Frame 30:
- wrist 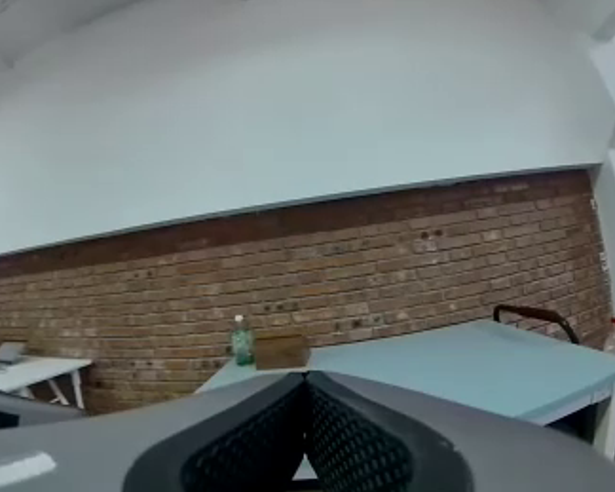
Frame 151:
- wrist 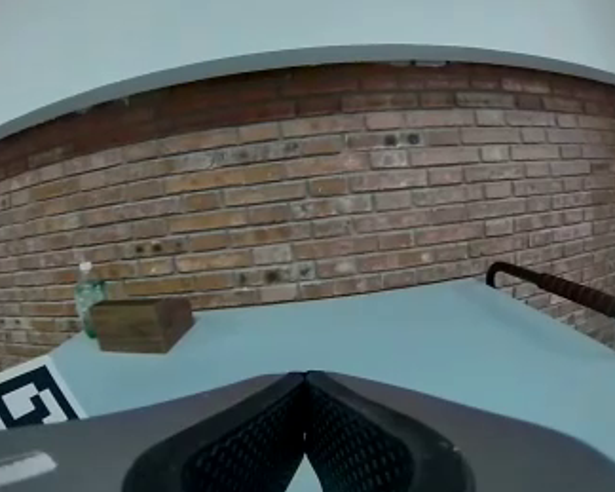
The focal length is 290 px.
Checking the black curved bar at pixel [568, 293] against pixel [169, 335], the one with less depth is the black curved bar at pixel [568, 293].
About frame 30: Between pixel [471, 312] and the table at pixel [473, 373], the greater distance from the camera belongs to pixel [471, 312].
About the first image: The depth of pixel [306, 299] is 1.3 metres.
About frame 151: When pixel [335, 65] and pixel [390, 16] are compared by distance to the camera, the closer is pixel [390, 16].
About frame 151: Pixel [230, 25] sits 0.6 metres from the camera.
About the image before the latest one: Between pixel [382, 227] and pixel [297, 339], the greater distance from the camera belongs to pixel [382, 227].
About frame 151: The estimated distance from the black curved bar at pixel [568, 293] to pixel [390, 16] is 0.7 metres.
